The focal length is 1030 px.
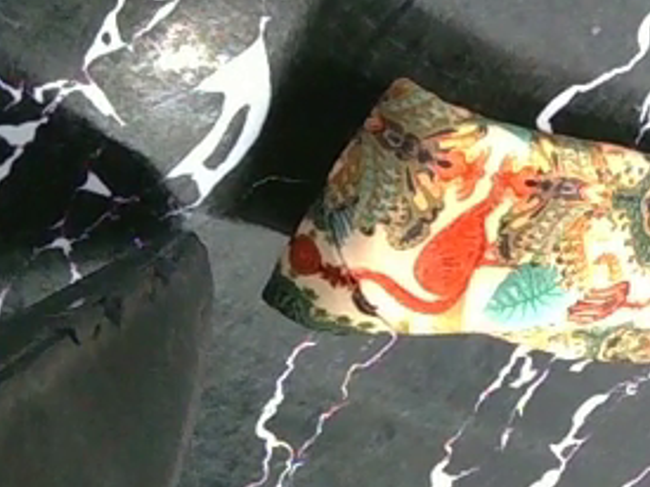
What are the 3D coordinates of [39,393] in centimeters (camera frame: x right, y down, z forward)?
(-2.6, 1.4, 10.4)

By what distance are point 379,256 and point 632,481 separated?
0.150 meters

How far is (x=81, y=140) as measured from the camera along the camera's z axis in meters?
0.145

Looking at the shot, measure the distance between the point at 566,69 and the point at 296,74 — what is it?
4.9 cm

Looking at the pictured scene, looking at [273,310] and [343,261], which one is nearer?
[343,261]

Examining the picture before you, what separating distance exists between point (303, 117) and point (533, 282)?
4.6 cm

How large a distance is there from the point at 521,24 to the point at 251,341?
0.070m

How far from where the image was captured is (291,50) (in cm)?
14.9

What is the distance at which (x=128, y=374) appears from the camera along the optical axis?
0.127 metres

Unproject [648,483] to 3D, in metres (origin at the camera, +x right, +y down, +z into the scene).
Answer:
(0.087, 0.065, 0.271)

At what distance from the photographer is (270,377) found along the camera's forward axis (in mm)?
187

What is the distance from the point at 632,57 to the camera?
0.175 meters

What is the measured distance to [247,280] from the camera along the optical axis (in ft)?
0.564

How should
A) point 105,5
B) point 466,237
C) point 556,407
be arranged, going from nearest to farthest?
point 105,5 → point 466,237 → point 556,407

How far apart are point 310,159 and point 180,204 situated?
2.0 cm

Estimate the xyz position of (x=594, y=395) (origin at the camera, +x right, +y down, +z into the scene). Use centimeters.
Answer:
(6.3, 3.5, 23.4)

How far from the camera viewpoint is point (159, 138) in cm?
15.0

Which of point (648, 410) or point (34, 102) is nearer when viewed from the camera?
point (34, 102)

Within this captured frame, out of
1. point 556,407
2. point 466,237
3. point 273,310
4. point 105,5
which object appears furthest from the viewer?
point 556,407

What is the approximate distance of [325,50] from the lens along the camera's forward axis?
0.151 metres

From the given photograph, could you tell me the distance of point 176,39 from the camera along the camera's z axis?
0.463ft

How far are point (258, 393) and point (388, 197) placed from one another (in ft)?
0.181

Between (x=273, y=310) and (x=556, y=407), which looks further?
(x=556, y=407)
